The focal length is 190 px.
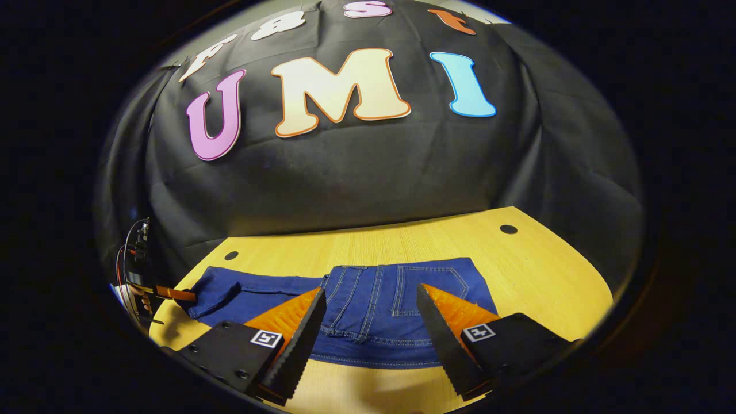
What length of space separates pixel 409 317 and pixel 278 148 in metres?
0.548

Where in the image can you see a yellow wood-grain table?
[540,270]

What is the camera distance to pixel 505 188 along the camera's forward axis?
0.537 m

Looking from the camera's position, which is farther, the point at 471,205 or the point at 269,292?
the point at 471,205

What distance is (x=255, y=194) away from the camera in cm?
51.2

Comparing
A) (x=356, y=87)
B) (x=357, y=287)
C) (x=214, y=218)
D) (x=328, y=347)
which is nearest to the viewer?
(x=328, y=347)

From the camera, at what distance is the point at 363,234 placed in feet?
1.849

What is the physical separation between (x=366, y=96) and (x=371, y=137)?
0.137 m

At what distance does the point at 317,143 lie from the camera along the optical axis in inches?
17.98

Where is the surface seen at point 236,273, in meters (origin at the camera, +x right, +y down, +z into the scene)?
(-0.378, 0.203, 0.394)

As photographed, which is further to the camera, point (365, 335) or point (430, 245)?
point (430, 245)

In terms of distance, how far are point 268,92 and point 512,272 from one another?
2.716 feet

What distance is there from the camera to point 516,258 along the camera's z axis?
316mm

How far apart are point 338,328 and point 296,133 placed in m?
0.522

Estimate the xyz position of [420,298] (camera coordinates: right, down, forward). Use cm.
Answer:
(4.4, 8.4, 13.5)

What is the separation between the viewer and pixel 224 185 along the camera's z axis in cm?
48.2

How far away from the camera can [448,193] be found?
0.537 meters

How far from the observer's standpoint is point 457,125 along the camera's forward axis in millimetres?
440
